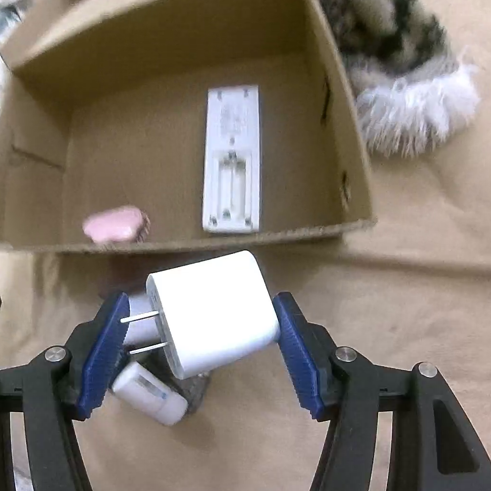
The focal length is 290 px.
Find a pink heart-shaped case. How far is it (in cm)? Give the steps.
Position in the image: (115, 225)
Opposite edges: (82, 229), (149, 222)
Size in pixels = sqrt((149 - 82)^2 + (229 - 222)^2) = 67 px
Real size: about 6.3 cm
Depth = focal length * real size / size in pixels = 290 * 6.3 / 67 = 27.3 cm
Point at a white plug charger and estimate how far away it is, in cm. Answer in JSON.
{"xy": [216, 315], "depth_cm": 10.0}
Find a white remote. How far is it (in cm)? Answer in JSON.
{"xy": [232, 164], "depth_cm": 23.2}
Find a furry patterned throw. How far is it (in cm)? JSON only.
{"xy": [391, 59], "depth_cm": 21.5}
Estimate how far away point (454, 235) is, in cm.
17.1
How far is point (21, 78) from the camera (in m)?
0.240
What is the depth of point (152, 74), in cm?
27.4
